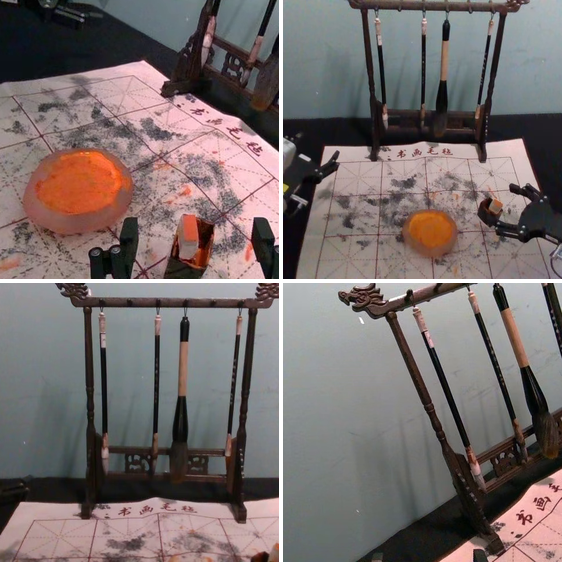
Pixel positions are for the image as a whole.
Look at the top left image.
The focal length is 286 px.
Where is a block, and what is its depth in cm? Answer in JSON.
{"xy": [187, 241], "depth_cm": 17.1}
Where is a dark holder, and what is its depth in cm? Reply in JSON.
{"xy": [182, 274], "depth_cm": 20.2}
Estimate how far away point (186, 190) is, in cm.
29.6
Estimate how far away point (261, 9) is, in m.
0.479
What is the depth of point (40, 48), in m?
0.514
